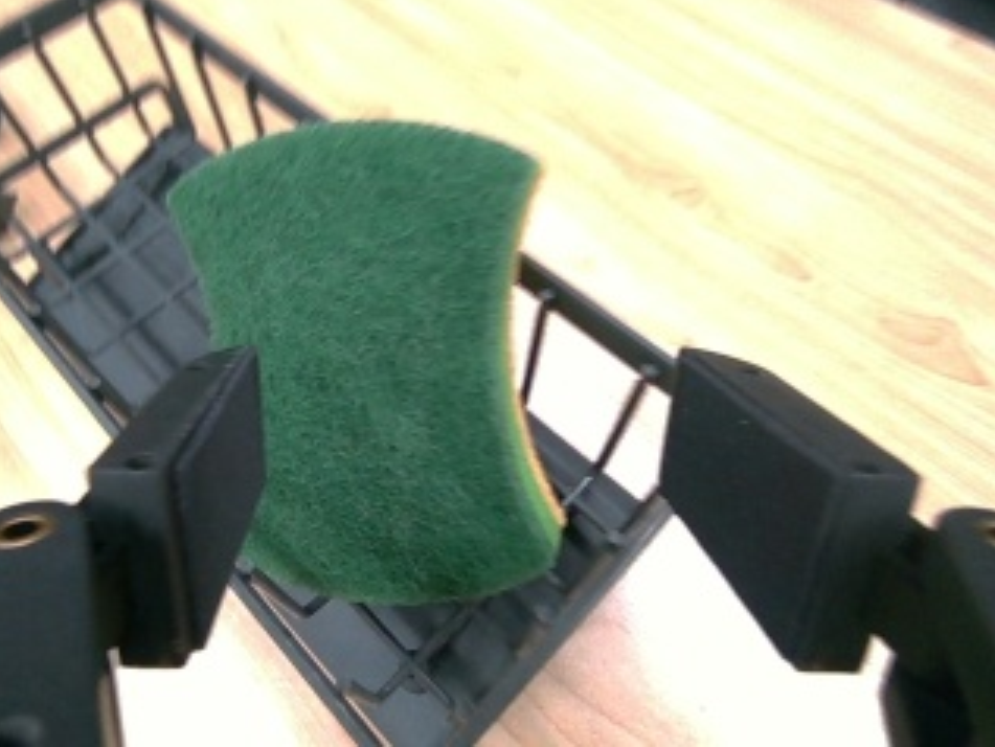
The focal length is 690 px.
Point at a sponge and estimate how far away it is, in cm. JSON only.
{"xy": [371, 356], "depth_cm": 13.5}
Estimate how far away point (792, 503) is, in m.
0.073
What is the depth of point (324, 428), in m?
0.141
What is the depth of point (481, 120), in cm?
31.9
